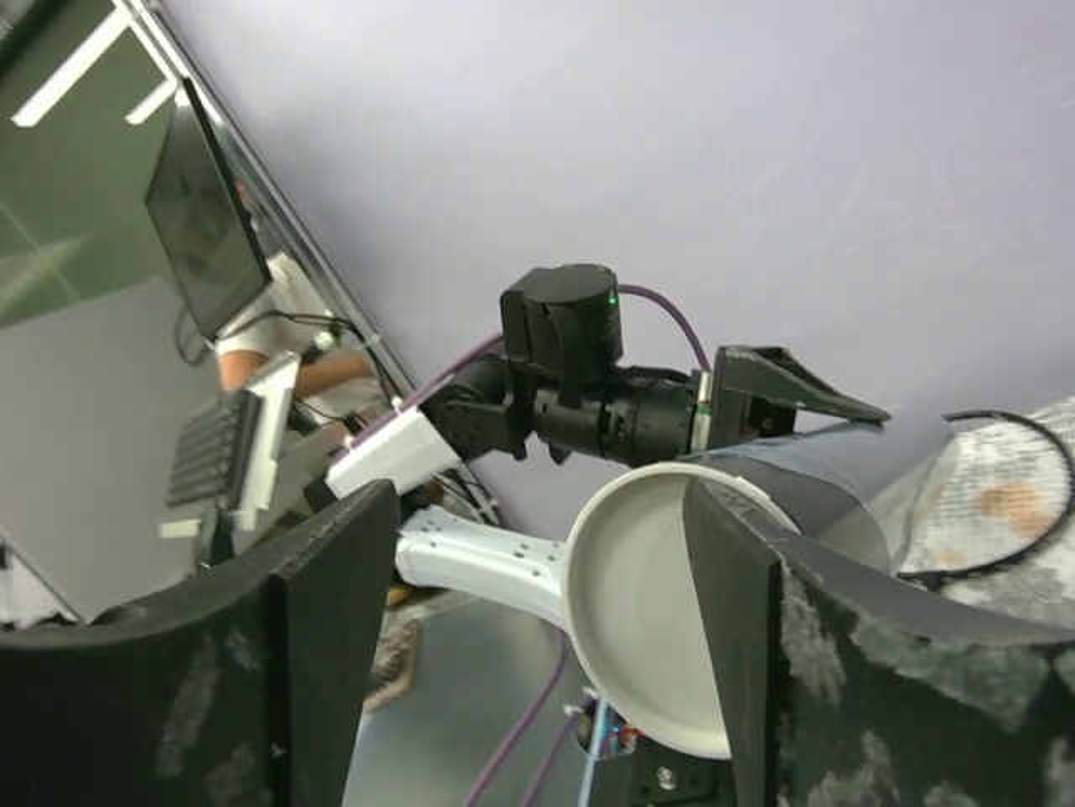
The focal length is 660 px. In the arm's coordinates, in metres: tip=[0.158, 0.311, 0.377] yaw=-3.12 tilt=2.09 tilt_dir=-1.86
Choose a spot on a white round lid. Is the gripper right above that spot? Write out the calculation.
White round lid: pixel (632, 614)
Going straight down, the gripper lands at: (641, 672)
Error right in the image ≈ 0.004 m
Error up in the image ≈ 0.006 m
Image right, in the arm's axes = (cos(yaw), sin(yaw)) = (cos(-3.12), sin(-3.12)) = (-1.000, -0.022)
Image up, in the arm's axes = (-sin(yaw), cos(yaw)) = (0.022, -1.000)
Move = error right × image right + error up × image up = 0.004 × (-1.000, -0.022) + 0.006 × (0.022, -1.000) = (-0.004, -0.006) m
New position = tip + move = (0.158, 0.311) + (-0.004, -0.006) = (0.154, 0.305) m
Distance to move = √((-0.004)² + (-0.006)²) = 0.007 m
Lined up (within 0.02 m)? 0.007 < 0.02, so yes
